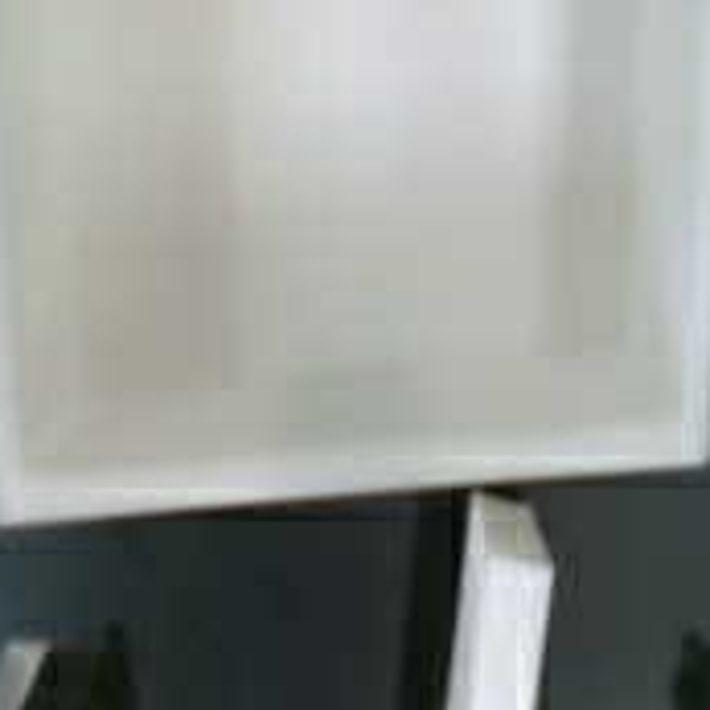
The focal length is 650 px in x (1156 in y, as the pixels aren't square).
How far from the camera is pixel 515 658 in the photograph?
211 millimetres

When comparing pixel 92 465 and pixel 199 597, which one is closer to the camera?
pixel 92 465

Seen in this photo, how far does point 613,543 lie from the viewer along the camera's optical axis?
238 mm

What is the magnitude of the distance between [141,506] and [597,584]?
0.611 ft

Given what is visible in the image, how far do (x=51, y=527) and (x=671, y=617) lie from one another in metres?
0.23

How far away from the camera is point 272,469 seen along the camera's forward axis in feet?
0.35

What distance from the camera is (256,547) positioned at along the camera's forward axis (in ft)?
0.78

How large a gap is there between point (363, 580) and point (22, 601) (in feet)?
0.41

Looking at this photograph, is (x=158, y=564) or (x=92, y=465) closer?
(x=92, y=465)

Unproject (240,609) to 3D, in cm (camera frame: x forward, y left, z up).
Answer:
(24.1, 4.3, -5.3)

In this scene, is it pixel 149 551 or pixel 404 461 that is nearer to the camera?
pixel 404 461

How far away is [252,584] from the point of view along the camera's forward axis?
24.0 cm

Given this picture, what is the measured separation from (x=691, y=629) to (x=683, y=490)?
0.03 m

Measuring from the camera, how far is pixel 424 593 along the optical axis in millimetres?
240

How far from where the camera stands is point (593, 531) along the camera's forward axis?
237mm

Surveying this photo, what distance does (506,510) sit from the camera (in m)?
0.23

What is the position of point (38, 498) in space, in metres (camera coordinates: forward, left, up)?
(0.104, 0.050, -0.013)

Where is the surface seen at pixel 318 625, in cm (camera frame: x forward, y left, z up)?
(24.2, 1.4, -5.7)

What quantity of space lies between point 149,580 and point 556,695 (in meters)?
0.15

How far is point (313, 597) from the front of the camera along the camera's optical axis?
0.789ft
